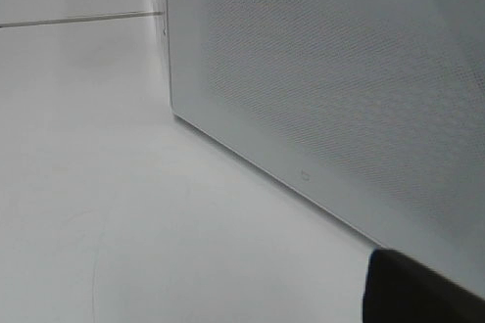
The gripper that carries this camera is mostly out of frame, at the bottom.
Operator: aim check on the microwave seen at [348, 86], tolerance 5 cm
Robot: No
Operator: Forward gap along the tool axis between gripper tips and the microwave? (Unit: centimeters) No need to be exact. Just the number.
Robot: 20
